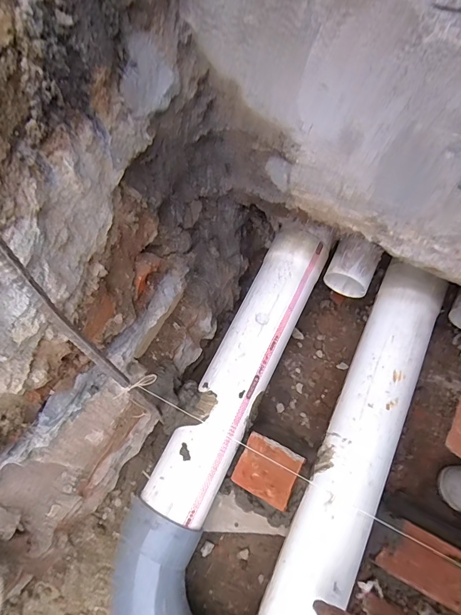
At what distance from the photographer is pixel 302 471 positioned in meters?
0.656

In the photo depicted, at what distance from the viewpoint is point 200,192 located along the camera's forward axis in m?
0.636

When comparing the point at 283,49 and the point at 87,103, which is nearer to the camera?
the point at 87,103

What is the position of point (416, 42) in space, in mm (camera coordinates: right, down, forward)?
(177, -251, 356)

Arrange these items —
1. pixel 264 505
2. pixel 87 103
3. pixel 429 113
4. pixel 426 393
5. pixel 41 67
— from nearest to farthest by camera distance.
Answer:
pixel 41 67 → pixel 87 103 → pixel 429 113 → pixel 264 505 → pixel 426 393

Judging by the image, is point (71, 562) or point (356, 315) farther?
point (356, 315)

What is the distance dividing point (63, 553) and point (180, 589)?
0.243 meters

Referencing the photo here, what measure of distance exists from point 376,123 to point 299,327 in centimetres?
49.8

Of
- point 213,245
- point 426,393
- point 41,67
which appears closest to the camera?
point 41,67

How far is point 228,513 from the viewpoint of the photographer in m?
0.672

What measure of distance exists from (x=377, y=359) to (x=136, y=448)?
47.5 cm

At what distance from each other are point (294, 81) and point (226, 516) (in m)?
0.685

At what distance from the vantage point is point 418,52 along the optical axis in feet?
1.185

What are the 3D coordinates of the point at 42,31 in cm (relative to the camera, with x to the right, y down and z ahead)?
(-14.6, -21.5, 29.2)

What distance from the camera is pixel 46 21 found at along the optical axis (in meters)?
0.293

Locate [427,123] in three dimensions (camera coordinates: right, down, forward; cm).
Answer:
(21.8, -20.4, 41.6)

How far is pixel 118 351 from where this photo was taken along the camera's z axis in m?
0.570

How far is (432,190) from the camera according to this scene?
488 millimetres

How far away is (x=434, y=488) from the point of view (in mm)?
811

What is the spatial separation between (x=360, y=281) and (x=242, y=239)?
0.895 ft

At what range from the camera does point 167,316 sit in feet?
2.360

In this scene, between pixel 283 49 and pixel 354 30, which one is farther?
pixel 283 49

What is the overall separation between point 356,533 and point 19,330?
1.776 ft
